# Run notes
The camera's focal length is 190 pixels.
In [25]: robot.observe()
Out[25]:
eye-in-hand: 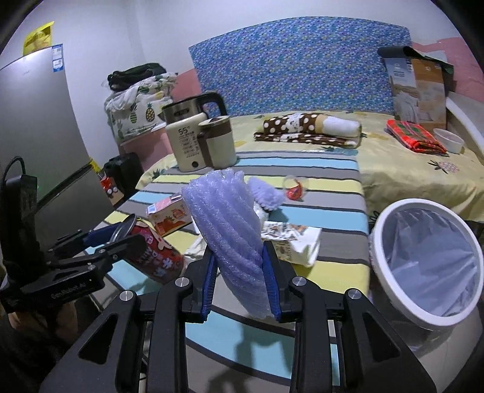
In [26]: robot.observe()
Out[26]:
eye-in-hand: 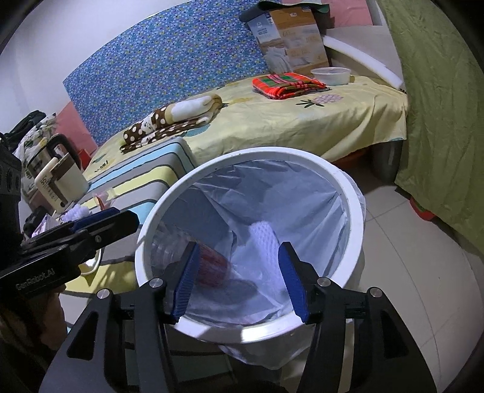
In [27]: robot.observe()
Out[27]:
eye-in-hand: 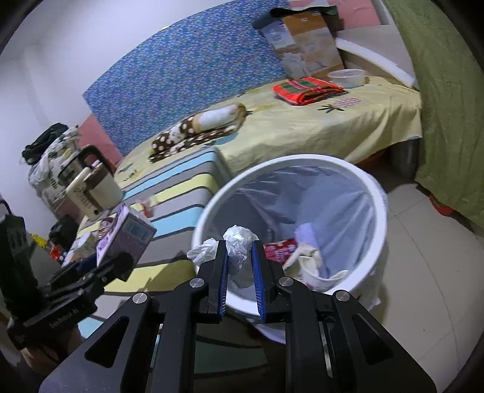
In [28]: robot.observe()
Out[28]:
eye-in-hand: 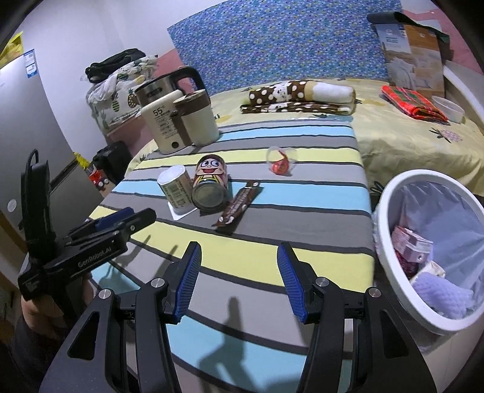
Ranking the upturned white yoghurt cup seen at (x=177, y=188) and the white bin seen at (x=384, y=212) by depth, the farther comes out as the upturned white yoghurt cup.
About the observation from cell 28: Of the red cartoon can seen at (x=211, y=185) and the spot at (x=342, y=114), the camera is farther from the spot at (x=342, y=114).
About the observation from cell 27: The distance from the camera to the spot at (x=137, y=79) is 44 inches.
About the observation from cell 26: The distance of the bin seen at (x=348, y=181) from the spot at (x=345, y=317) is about 6 inches.
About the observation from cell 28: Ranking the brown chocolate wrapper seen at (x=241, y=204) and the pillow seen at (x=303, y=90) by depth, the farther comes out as the pillow.
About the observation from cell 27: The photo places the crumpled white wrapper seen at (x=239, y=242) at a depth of 5 inches.
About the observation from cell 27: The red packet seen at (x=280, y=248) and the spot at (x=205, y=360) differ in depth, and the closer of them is the spot at (x=205, y=360).
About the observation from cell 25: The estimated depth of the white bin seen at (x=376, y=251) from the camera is 7 inches.
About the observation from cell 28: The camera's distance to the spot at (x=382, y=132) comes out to 16 inches.
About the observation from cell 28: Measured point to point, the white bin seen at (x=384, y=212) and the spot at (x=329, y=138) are 8 inches apart.
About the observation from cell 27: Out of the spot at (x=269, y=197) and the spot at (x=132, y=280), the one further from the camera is the spot at (x=269, y=197).
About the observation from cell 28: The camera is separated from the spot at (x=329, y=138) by 13 inches.
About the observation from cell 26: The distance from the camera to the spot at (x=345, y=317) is 2 inches.
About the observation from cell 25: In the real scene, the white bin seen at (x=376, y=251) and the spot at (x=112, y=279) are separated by 16 inches, point to point.
